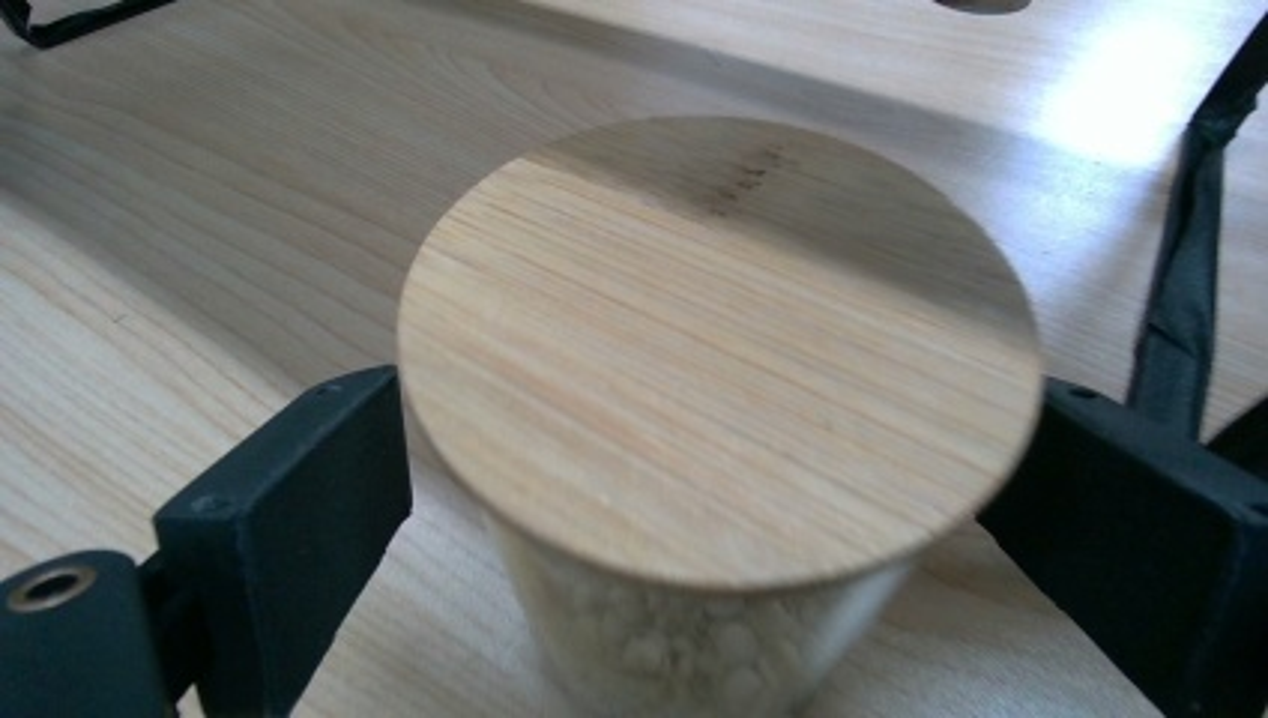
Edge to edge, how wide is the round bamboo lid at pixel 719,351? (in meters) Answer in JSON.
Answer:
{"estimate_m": 0.064}
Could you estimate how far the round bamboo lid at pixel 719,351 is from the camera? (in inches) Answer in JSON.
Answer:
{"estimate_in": 2.6}
